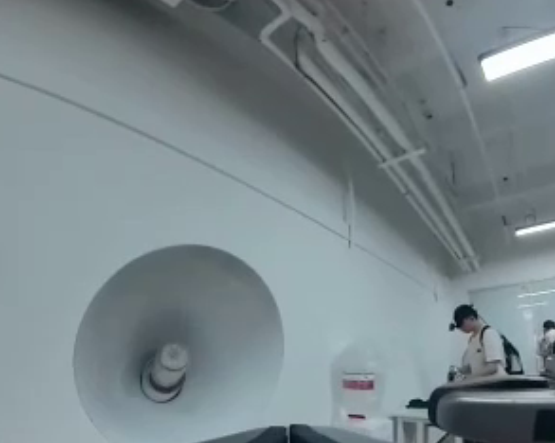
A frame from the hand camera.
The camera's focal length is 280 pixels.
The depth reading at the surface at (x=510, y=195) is 3.81 m.
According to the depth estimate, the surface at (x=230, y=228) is 1.39 m from the camera.
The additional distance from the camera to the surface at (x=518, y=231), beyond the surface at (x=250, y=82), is 1.51 m.
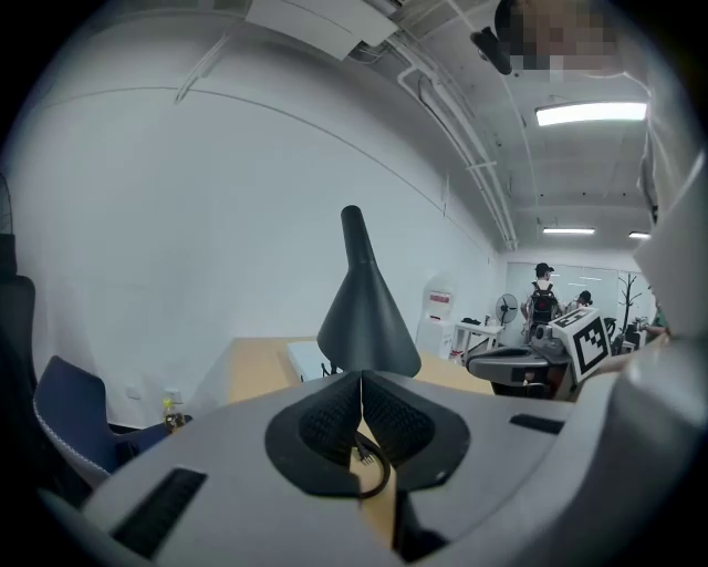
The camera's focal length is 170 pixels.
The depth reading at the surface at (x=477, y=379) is 0.60 m.
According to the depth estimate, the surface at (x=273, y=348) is 0.73 m from the camera.
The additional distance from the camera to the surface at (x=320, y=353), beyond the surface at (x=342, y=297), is 0.41 m.
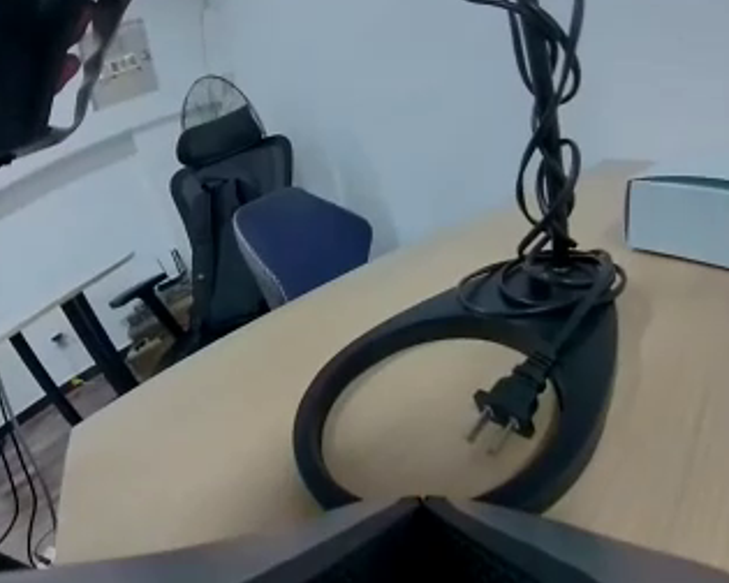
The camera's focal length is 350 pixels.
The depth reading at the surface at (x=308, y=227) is 0.86 m.
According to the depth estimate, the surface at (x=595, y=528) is 0.08 m from the camera.
